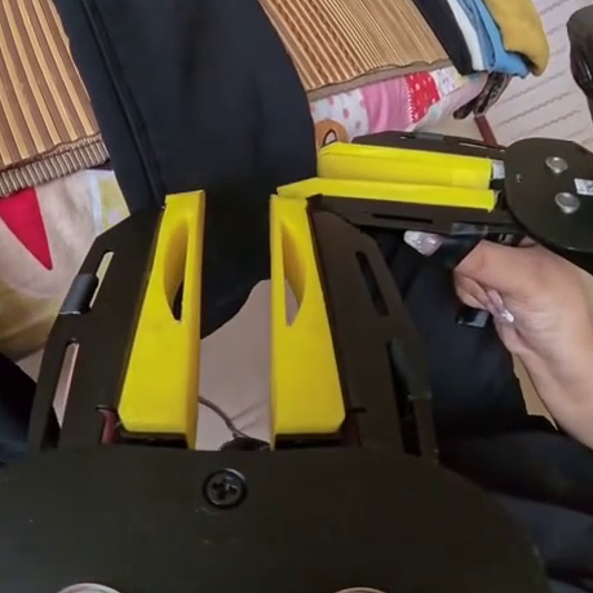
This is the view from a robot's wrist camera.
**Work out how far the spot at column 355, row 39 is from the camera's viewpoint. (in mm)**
330 millimetres.

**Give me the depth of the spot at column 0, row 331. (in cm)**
15.4 centimetres.

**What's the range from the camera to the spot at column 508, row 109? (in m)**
2.101 metres.

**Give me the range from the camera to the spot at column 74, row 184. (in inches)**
6.4 inches.

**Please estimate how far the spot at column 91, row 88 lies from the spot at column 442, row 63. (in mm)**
595 millimetres.

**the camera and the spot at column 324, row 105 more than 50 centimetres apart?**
No.

